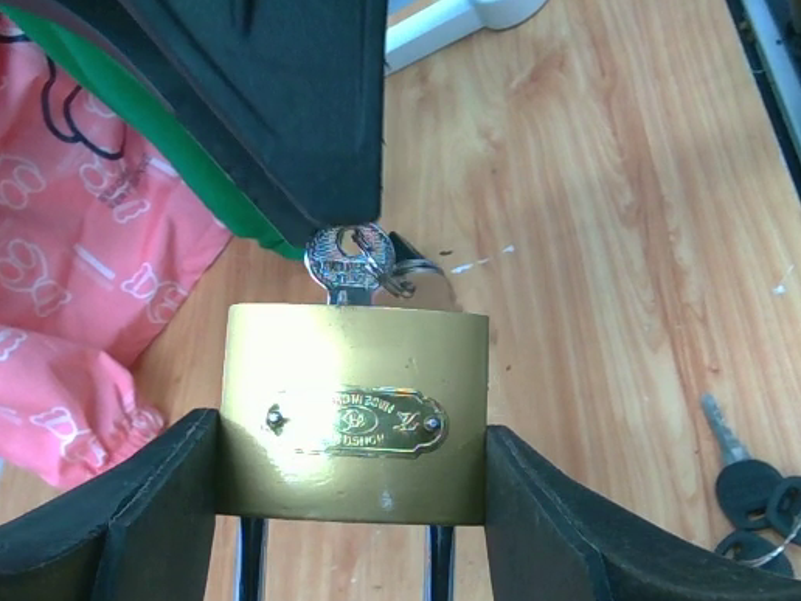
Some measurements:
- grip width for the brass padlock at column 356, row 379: 5 centimeters
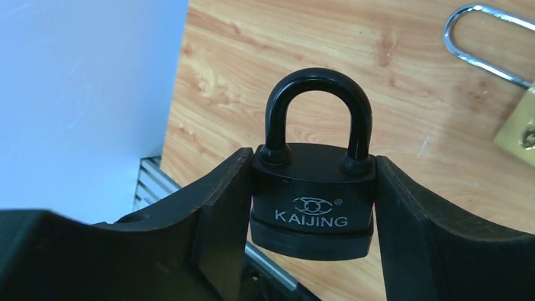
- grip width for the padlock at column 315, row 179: 5 centimeters
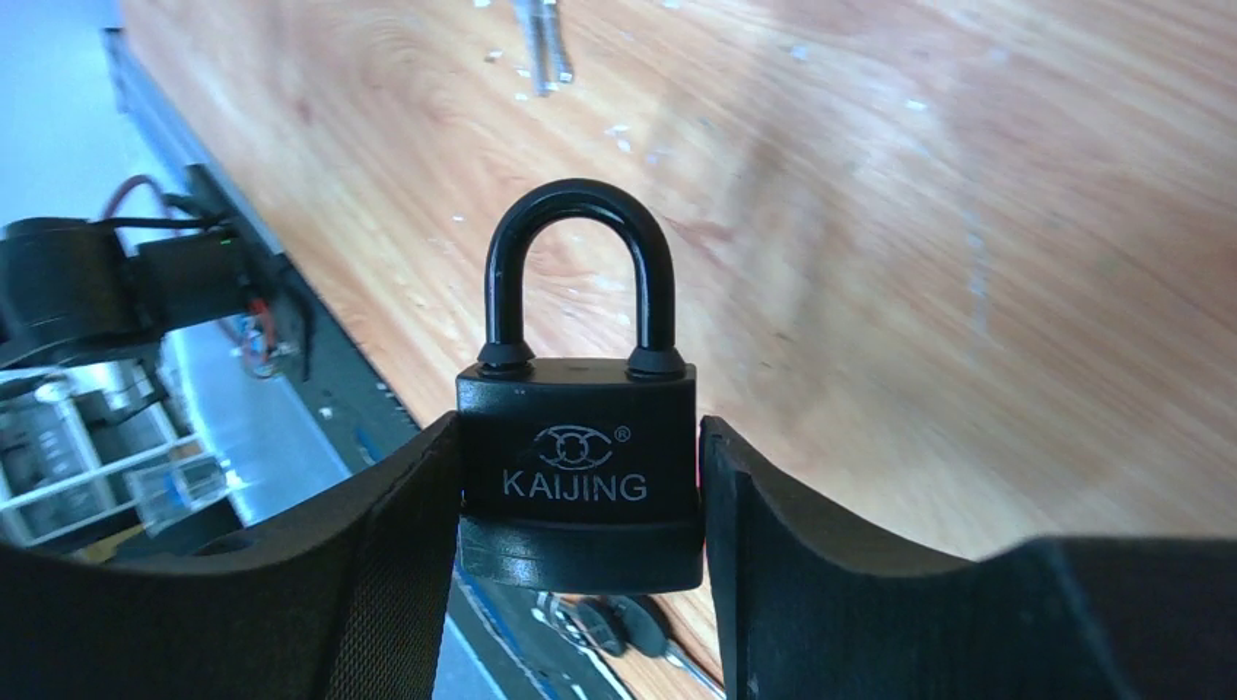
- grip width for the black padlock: 5 centimeters
